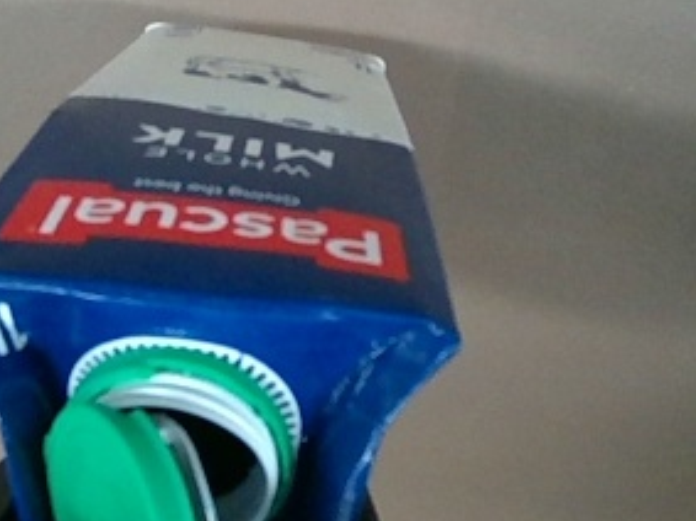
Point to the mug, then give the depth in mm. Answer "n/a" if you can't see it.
n/a

